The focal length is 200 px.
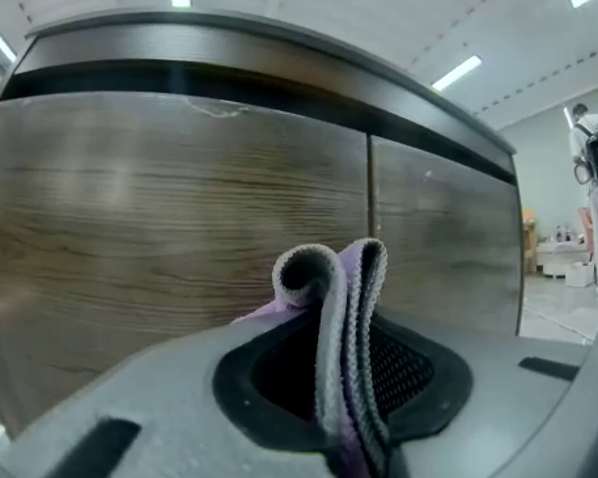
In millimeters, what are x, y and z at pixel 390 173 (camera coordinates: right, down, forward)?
(81, -57, 157)

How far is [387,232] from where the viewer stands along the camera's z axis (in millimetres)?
154

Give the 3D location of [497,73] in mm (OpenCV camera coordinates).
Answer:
(2792, -2293, 1338)

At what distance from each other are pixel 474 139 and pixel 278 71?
28.3cm

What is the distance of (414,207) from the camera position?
16.3 centimetres

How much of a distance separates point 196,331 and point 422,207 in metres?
0.206

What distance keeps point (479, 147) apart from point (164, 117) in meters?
0.373

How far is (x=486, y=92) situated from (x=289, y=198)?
4.073 metres

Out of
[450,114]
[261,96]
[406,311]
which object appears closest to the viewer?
[261,96]

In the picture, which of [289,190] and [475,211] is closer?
[289,190]

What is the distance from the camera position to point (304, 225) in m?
0.135

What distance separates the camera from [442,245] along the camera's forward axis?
173mm

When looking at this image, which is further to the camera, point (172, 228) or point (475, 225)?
point (475, 225)

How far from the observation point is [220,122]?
0.388ft

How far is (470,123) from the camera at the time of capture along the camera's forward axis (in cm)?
19.4

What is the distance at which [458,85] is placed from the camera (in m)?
1.861

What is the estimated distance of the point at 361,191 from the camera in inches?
5.82
